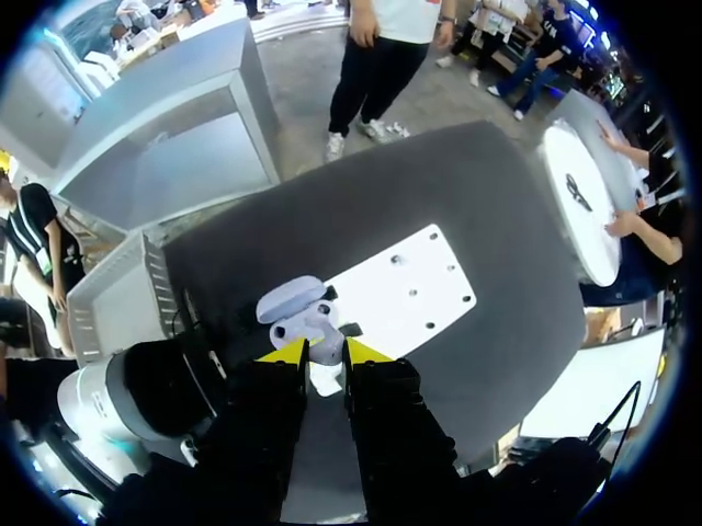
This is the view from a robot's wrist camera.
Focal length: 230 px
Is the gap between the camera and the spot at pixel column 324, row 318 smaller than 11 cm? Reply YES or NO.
NO
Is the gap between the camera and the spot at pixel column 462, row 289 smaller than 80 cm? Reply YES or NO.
YES
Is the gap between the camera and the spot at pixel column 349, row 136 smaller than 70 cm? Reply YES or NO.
NO
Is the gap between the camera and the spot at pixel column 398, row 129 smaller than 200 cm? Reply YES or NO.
YES
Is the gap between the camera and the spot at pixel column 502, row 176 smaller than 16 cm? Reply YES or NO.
NO
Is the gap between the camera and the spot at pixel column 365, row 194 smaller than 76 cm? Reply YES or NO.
YES
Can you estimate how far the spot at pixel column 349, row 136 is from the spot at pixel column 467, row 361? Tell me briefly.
Looks like 133.0 cm.
